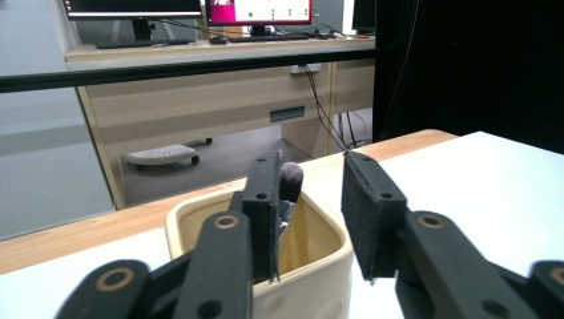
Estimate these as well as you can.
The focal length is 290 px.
Query: distance the brush at pixel (290, 181) and the spot at pixel (133, 132)
Use a full sentence.
Result: From the brush at pixel (290, 181) to the spot at pixel (133, 132) it is 129.4 centimetres.
Query: distance the spot at pixel (68, 77) and the spot at pixel (128, 201)
Use a full sentence.
Result: From the spot at pixel (68, 77) to the spot at pixel (128, 201) it is 87.0 centimetres.
Query: distance the spot at pixel (28, 176) and the spot at pixel (85, 100)
Use a full sentence.
Result: From the spot at pixel (28, 176) to the spot at pixel (85, 100) it is 36.6 centimetres.
Query: distance the spot at pixel (48, 291) and the spot at pixel (15, 218)
Use a full sentence.
Result: From the spot at pixel (48, 291) to the spot at pixel (15, 218) it is 127.1 centimetres.
Query: At what distance from the camera does the spot at pixel (133, 132) appear? Use a full sentence.
Result: From the lens, the spot at pixel (133, 132) is about 127.4 centimetres away.
Query: For this image, determine the depth of the spot at pixel (128, 201). Use a full sentence.
Result: The estimated depth of the spot at pixel (128, 201) from the camera is 153.8 centimetres.
Query: How far is the brush at pixel (290, 181) from where the picture was taken? Use a full sentence.
Result: Relative to the camera, the brush at pixel (290, 181) sits at a depth of 17.1 centimetres.
Query: Depth of the spot at pixel (48, 291) from the viewer? Use a full sentence.
Result: The z-distance from the camera to the spot at pixel (48, 291) is 24.4 centimetres.
